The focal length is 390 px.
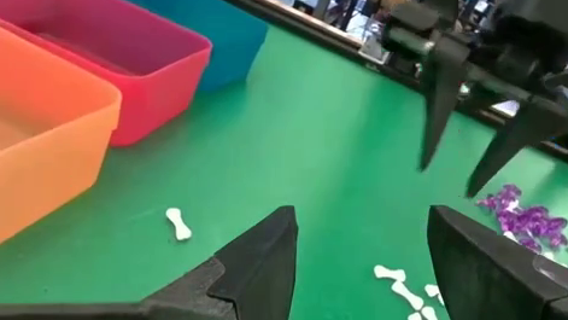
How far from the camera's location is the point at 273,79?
542mm

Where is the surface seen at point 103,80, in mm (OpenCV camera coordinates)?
(-116, -52, 265)

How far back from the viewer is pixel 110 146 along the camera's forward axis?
12.84 inches

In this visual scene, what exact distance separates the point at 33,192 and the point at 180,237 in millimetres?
87

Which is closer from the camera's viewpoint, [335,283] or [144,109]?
[335,283]

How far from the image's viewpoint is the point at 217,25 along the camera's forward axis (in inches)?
20.12

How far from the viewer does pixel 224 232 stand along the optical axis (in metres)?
0.29

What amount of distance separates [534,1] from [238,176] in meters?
0.25

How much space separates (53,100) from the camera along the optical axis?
284 millimetres

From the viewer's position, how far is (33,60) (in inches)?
10.89

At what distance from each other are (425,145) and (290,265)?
19.9 cm

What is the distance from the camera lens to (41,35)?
1.370ft

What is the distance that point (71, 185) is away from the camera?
0.858 ft

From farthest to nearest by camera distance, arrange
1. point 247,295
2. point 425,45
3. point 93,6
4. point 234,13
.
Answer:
point 234,13, point 93,6, point 425,45, point 247,295

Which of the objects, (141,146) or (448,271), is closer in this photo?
(448,271)

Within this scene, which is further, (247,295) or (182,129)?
(182,129)

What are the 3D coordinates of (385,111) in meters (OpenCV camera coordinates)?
(0.155, -0.073, 0.582)

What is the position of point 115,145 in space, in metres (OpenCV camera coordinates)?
(-0.133, -0.012, 0.326)

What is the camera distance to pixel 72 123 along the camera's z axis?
0.22 metres

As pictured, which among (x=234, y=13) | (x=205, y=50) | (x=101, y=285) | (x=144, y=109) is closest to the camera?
(x=101, y=285)

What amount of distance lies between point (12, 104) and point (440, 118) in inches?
11.94

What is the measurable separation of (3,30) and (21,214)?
0.13 meters

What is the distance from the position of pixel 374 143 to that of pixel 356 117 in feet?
0.20
